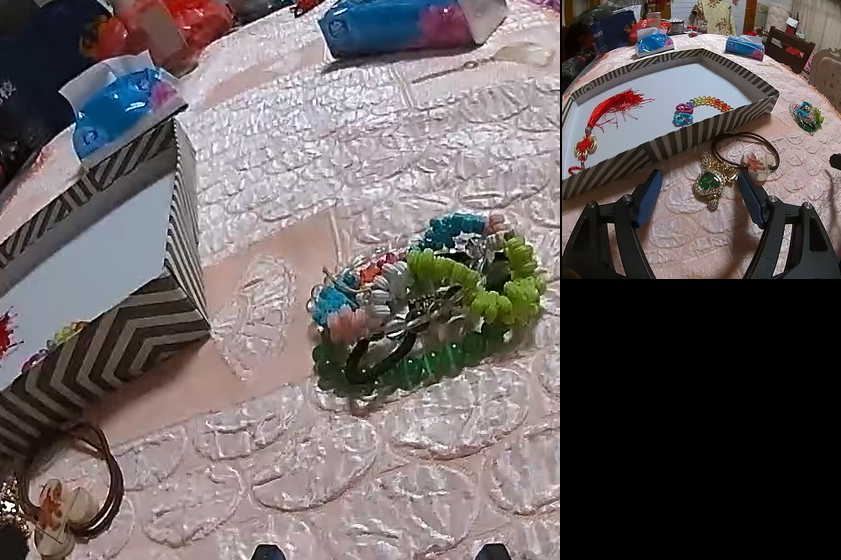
[request] Between point x=518, y=126 and the box seen at x=74, y=355, which is further from where the shot was taken? Return JSON.
[reply] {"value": "point x=518, y=126"}
[request] Point x=48, y=513: how much farther than point x=550, y=363 (inches)? Return JSON.
[reply] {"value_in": 2}
[request] Camera-to-point x=17, y=421 range (inches)? Return JSON.
[reply] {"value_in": 9}
